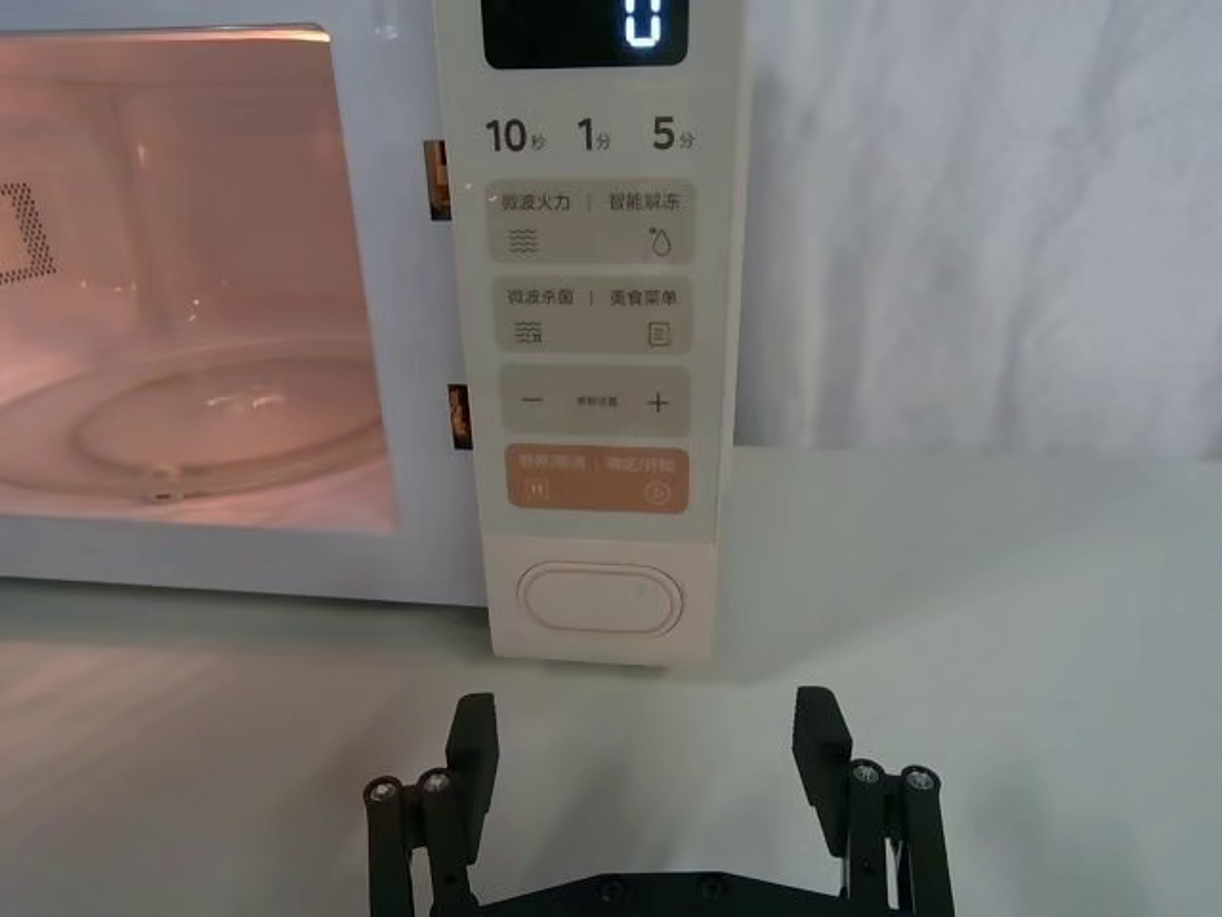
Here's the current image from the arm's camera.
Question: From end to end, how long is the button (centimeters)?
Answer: 5.6 cm

